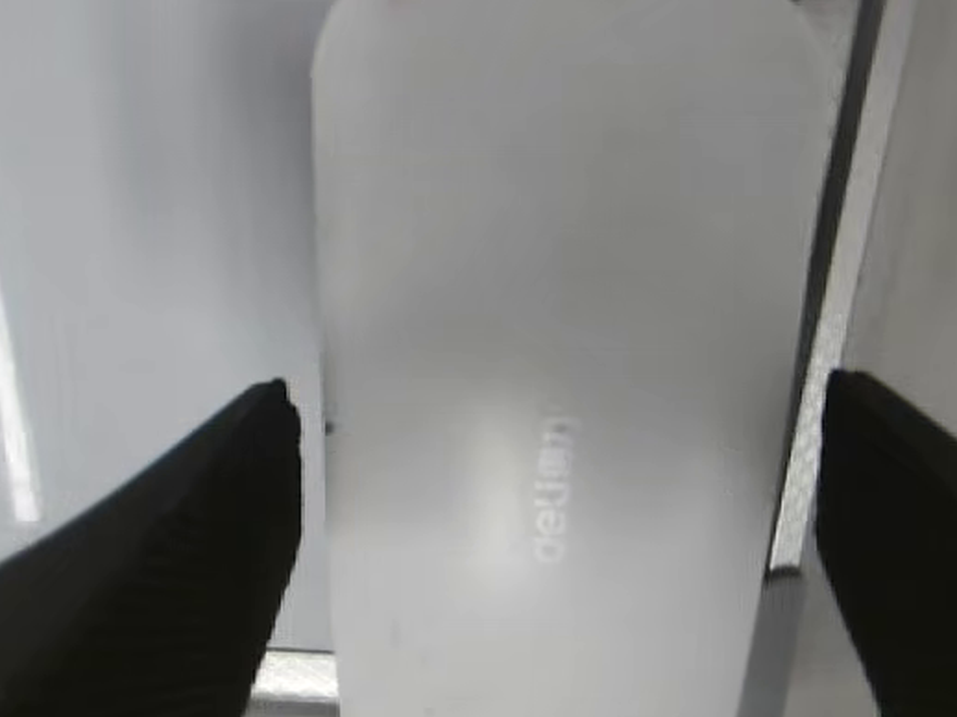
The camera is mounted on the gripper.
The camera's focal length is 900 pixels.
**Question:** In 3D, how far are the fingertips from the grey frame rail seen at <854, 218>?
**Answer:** Roughly 70 millimeters.

